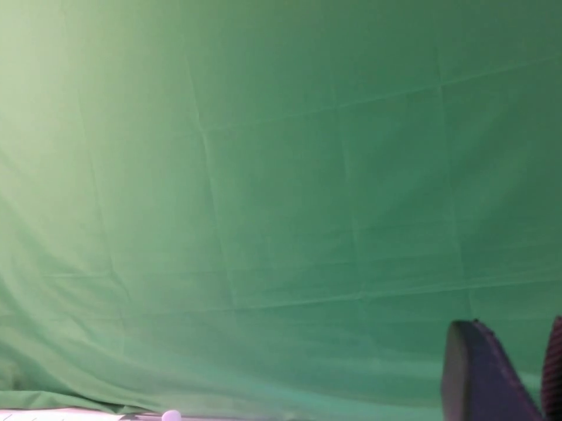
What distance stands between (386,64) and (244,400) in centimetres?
50.3

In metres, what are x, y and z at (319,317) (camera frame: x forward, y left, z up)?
(0.733, -0.053, -0.150)

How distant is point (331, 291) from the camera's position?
2.373ft

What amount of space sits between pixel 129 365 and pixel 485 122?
62.1 cm

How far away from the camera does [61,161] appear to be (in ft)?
2.751

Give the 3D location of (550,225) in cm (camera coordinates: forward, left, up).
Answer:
(62.1, -32.5, -1.8)

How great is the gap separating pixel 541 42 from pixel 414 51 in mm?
145

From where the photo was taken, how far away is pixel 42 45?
0.818 metres

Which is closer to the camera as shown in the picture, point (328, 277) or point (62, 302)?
point (328, 277)

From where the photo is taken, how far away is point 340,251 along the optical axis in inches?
28.00

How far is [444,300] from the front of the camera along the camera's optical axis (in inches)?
26.52

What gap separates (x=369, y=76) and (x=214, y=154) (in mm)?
238

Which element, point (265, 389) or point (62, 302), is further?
point (62, 302)

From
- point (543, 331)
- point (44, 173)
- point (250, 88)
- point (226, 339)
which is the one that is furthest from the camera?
point (44, 173)

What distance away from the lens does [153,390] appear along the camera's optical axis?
813mm

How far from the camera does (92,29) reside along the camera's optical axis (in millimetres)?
786

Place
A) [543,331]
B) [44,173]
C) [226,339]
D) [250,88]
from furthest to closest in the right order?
1. [44,173]
2. [226,339]
3. [250,88]
4. [543,331]

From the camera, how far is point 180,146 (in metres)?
0.767

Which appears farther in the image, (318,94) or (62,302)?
(62,302)

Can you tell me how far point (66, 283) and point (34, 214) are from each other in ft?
0.395

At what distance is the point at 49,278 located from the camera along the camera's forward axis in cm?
87.8

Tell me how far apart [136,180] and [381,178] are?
36.0 cm

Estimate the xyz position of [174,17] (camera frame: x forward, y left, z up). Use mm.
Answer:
(743, 144, 262)
